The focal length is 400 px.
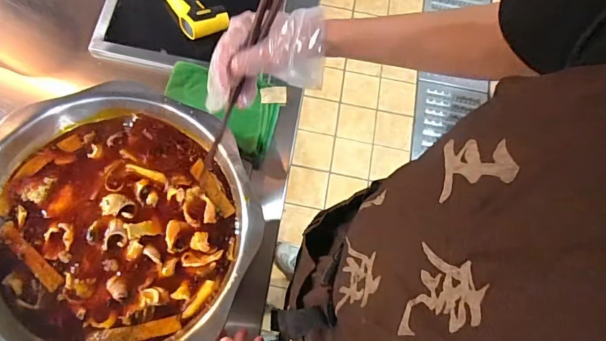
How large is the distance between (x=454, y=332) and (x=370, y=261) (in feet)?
0.336

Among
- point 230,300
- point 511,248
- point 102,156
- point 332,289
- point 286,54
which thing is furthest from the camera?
point 102,156

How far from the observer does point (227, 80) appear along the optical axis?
1.475ft

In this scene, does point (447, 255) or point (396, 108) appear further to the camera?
point (396, 108)

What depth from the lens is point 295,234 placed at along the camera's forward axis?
4.797 ft

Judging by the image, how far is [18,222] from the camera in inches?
20.27

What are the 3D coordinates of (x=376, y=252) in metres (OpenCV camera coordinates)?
(0.055, 0.063, 0.315)

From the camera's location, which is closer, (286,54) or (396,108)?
(286,54)

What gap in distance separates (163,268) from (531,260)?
45.4 cm

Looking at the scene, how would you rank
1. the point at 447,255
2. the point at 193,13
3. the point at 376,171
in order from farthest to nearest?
1. the point at 376,171
2. the point at 193,13
3. the point at 447,255

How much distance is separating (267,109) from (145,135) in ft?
0.718

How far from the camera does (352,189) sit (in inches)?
61.70

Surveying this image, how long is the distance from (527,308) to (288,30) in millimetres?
342

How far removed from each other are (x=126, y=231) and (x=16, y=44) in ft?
1.612

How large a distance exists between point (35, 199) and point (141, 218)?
15.0 centimetres

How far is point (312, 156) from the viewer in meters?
1.592

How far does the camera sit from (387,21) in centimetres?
45.2

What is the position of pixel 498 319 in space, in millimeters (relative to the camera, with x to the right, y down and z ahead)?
(91, 70, 200)

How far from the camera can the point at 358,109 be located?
172.3 cm

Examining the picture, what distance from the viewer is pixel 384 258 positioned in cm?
30.4

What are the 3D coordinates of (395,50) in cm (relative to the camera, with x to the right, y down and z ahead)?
(9.7, -12.9, 45.5)

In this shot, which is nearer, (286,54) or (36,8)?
(286,54)

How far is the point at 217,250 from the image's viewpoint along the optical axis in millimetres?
546
